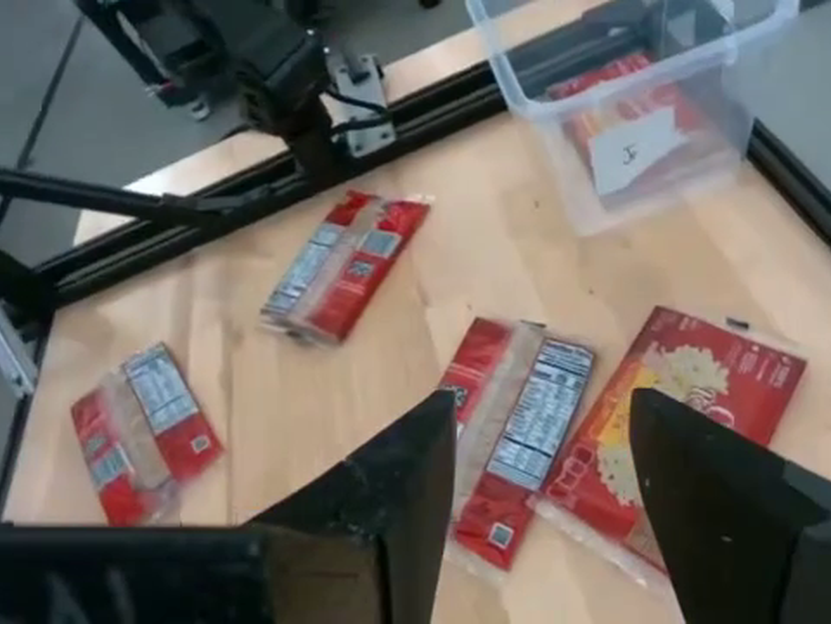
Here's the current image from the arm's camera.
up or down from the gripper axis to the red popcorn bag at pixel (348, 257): Down.
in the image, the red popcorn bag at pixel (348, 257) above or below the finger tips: Above.
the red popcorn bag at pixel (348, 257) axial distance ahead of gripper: 16.4 inches.
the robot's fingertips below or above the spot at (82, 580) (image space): Above.
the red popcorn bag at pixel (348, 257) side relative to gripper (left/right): Left.
